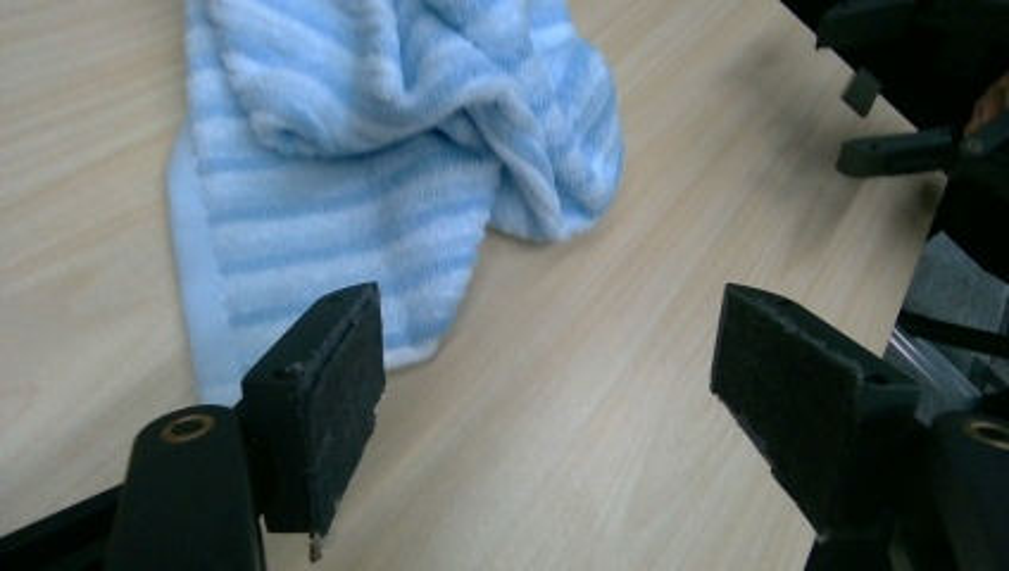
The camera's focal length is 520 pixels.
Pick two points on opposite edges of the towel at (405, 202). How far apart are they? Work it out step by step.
Physical size ≈ 16.0 cm
Endpoints: (170, 202), (610, 202)
Size in the image = 610 - 170 = 440 px
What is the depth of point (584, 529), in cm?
18.0
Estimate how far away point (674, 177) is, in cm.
26.7
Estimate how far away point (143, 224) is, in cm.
17.0
